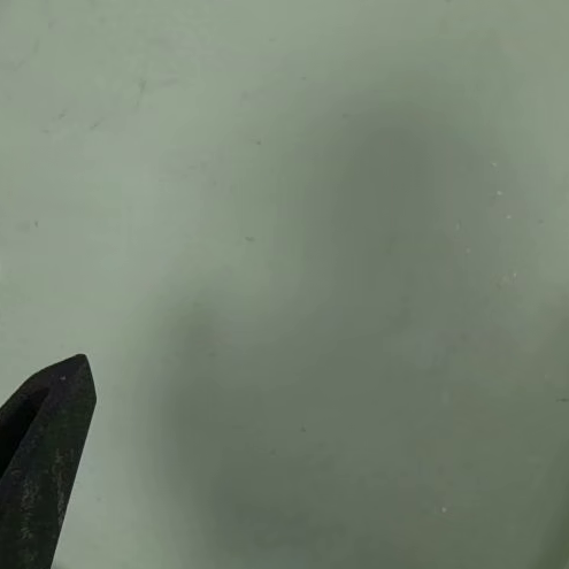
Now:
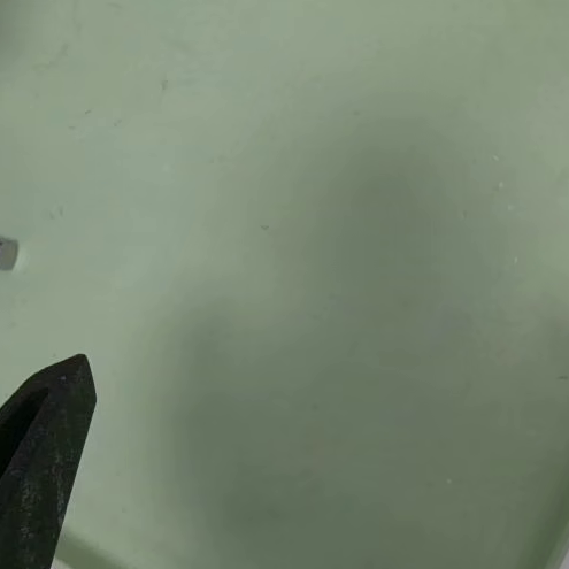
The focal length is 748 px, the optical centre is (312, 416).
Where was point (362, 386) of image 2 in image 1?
[356, 406]
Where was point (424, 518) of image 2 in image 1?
[422, 547]
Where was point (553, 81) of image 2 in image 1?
[556, 79]
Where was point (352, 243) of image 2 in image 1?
[344, 252]
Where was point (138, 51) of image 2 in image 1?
[117, 49]
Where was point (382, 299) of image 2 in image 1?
[376, 312]
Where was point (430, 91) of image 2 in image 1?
[426, 90]
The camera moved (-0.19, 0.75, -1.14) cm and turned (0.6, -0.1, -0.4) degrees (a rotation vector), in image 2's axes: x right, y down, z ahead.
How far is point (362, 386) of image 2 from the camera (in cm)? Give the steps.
In image 1: (356, 406)
Lens distortion: small
Corrected for the turn = (356, 406) rotated by (-0.6, 0.1, 0.4) degrees = (357, 414)
Disparity in y = 414 - 386 = 28 px
Pixels from centre = 414 - 416 = -2 px
Depth = (focal length * move down - pixels from centre * move ahead) / disparity = (748 * 0.75 - (-2) * (-1.14)) / 28 = (561 - 2.28) / 28 = 558.72 / 28 = 20.0 cm
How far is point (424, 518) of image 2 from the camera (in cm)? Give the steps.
In image 1: (422, 547)
Lens distortion: small
Corrected for the turn = (422, 547) rotated by (-0.6, 0.1, 0.4) degrees = (423, 556)
Disparity in y = 556 - 518 = 38 px
Pixels from centre = 556 - 416 = 140 px
Depth = (focal length * move down - pixels from centre * move ahead) / disparity = (748 * 0.75 - 140 * (-1.14)) / 38 = (561 - (-159.6)) / 38 = 720.6 / 38 = 19.0 cm
